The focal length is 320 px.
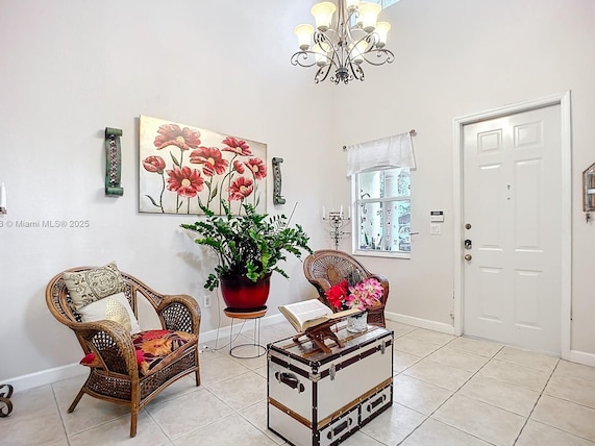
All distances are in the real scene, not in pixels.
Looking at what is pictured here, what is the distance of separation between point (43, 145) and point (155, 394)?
204 centimetres

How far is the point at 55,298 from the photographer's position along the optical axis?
2.06 m

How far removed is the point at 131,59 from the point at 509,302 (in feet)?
14.0

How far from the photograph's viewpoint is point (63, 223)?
8.27 ft

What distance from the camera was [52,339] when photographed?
8.12 ft

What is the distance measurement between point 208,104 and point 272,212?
1408mm

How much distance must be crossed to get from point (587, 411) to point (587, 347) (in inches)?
36.7

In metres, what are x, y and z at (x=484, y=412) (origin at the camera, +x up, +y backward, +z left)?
(-1.20, -2.07, -1.18)

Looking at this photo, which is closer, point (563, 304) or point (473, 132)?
point (563, 304)

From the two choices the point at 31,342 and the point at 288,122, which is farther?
the point at 288,122

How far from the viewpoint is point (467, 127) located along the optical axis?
3489mm

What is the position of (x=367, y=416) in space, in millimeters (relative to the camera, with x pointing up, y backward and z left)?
(-1143, -1911, -412)

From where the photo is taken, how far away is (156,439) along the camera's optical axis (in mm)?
1780

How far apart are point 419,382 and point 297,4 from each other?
4532mm

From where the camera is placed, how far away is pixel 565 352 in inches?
113

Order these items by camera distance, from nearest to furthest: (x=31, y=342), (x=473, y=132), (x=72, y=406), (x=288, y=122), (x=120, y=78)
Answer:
(x=72, y=406)
(x=31, y=342)
(x=120, y=78)
(x=473, y=132)
(x=288, y=122)

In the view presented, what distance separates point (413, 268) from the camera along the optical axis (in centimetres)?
388

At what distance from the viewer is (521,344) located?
3158 mm

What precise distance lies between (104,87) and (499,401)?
3873 mm

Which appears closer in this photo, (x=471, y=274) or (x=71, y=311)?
(x=71, y=311)

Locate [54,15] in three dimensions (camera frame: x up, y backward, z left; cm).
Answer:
(165, -250, 193)

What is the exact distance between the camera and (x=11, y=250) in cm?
231

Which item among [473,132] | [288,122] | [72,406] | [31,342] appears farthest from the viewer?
[288,122]
